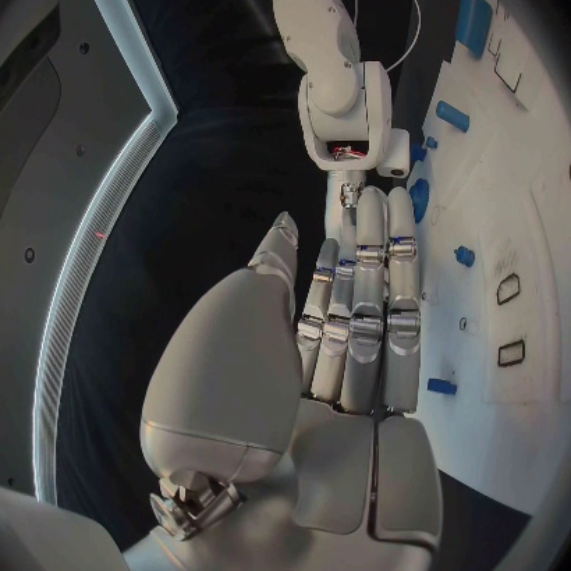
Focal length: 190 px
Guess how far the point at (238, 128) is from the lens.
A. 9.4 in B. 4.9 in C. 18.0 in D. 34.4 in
D.
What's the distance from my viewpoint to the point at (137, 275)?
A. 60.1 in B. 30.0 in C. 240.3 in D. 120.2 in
B.
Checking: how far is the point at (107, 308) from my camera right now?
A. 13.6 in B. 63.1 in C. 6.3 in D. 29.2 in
D.
